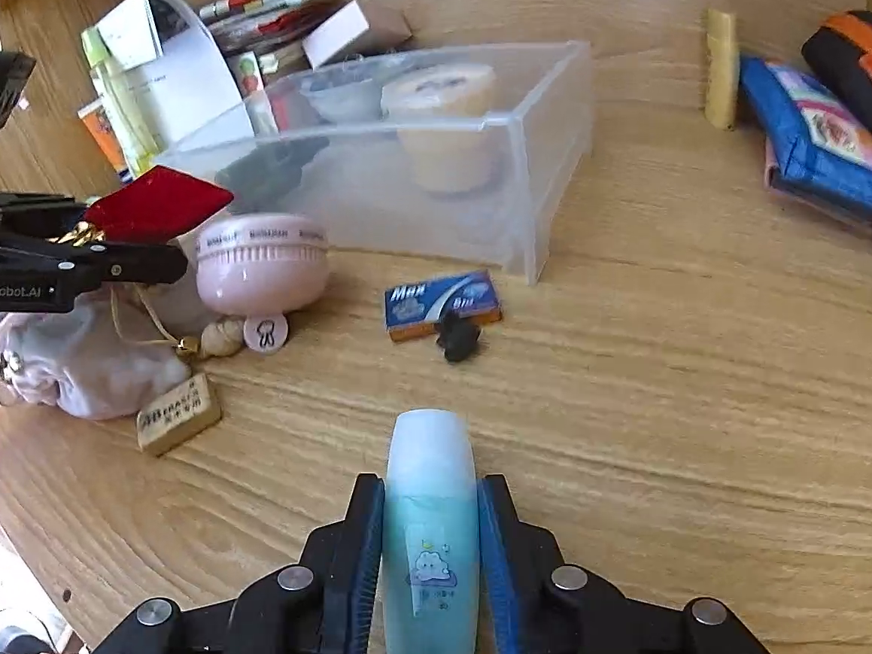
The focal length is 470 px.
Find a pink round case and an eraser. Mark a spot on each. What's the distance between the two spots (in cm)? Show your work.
Pink round case: pixel (264, 264), depth ≈ 17.3 cm
Eraser: pixel (414, 308), depth ≈ 19.3 cm
Gap in the image plane ≈ 6.2 cm
Depth gap = 19.3 - 17.3 = 2.0 cm
Distance = √(gap in the image plane² + depth gap²) = √(6.2² + 2.0²) = 6.5 cm
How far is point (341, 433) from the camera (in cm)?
16.9
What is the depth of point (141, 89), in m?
0.36
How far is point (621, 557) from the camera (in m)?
0.12
